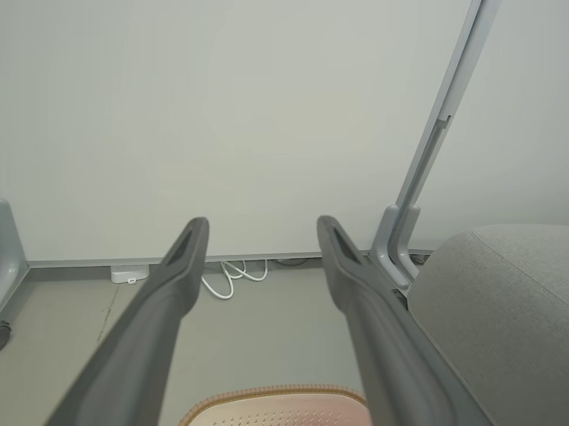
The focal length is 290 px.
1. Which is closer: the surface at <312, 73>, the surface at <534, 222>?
the surface at <312, 73>
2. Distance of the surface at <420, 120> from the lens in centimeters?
73.2 centimetres
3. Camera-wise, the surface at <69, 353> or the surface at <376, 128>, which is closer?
the surface at <69, 353>
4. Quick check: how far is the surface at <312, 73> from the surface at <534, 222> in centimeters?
100.2 centimetres
